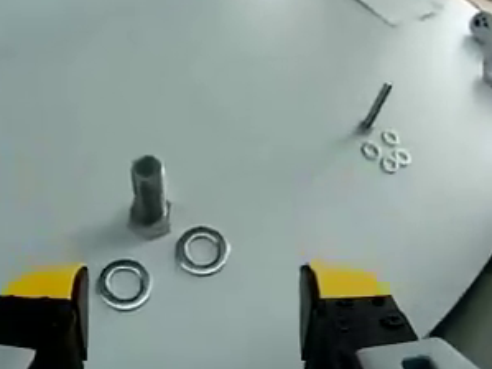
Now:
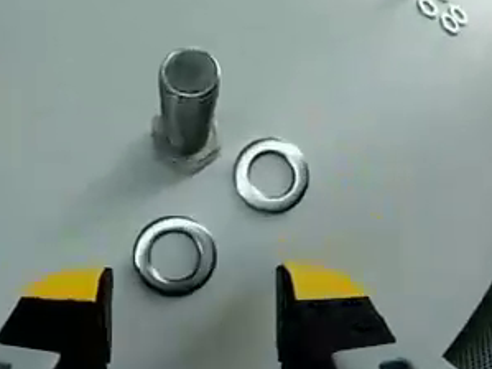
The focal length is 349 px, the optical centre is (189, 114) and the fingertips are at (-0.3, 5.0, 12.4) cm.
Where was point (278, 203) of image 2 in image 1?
[203, 270]
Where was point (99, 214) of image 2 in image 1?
[74, 253]
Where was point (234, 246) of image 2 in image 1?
[167, 289]
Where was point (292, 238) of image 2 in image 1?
[209, 293]
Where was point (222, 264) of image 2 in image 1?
[156, 298]
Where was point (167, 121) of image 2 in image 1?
[136, 199]
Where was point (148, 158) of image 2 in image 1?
[123, 223]
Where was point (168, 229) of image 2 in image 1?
[124, 268]
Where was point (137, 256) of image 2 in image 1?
[100, 280]
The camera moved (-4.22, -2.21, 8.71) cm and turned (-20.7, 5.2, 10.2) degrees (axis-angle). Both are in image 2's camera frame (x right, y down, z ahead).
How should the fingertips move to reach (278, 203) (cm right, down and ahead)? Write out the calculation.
Match in image 1: (203, 270)
Lens distortion: large, but it mostly cancels out here
With the camera's turn undone = (203, 270) rotated by (20.7, -5.2, -10.2) degrees = (186, 133)
Parallax in x = 186 - 278 = -92 px
Pixels from centre = 186 - 189 = -3 px
Depth = (focal length * move right - pixels from centre * move ahead) / parallax = (349 * (-4.22) - (-3) * 8.71) / (-92) = (-1472.78 - (-26.13)) / (-92) = -1446.65 / (-92) = 15.7 cm
Right of the camera: about 4.2 cm
Down from the camera: about 4.2 cm
From the fingertips = (right, down, depth) - fingertips = (4.2, 4.2, 15.7) - (-0.3, 5.0, 12.4) = (4.5, -0.8, 3.3) cm
Between the fingers? no
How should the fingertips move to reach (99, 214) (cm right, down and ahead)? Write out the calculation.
Match in image 1: (74, 253)
Lens distortion: too large to triangulate
Estimated depth: about 15.1 cm
Right of the camera: about -4.1 cm
Down from the camera: about 4.6 cm
From the fingertips = (right, down, depth) - fingertips = (-4.1, 4.6, 15.1) - (-0.3, 5.0, 12.4) = (-3.8, -0.4, 2.7) cm
Between the fingers? no
